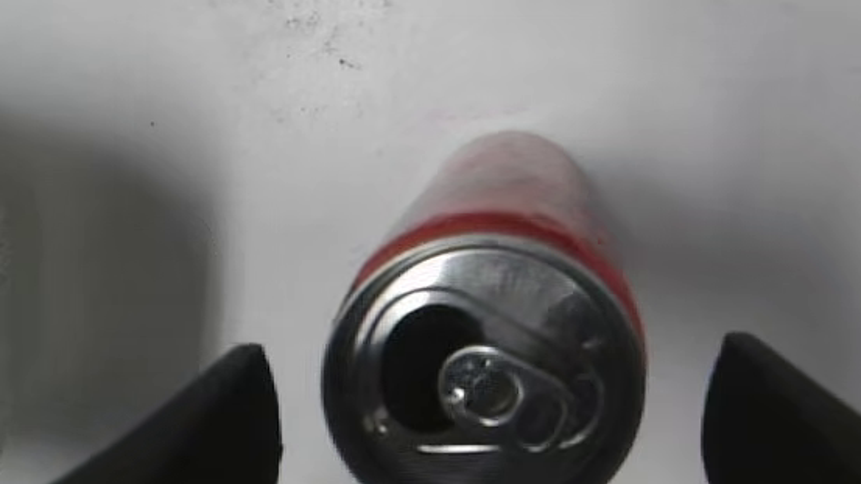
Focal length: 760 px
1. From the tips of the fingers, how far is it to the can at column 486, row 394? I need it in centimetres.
0.6cm
